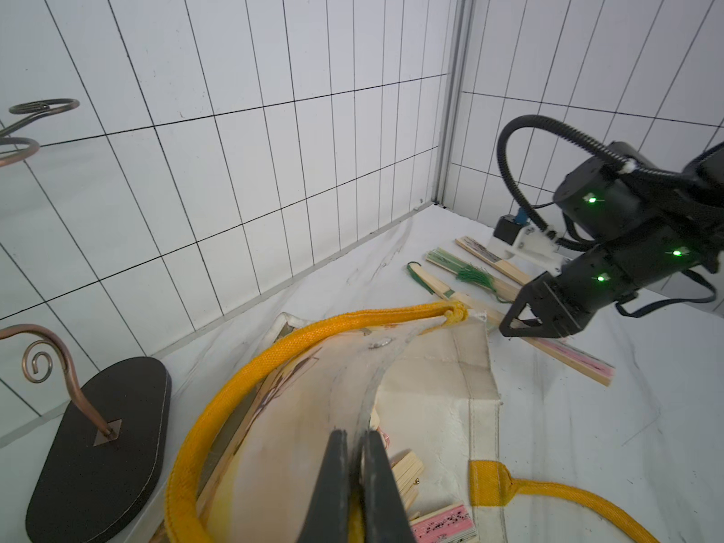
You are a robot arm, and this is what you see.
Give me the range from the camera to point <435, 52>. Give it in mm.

694 millimeters.

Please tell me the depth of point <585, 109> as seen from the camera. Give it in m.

0.630 meters.

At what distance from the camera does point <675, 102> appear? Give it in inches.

21.5 inches.

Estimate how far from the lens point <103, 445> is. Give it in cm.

34.1 centimeters.

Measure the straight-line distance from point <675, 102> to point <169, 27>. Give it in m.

0.791 meters.

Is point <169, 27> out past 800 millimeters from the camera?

No.

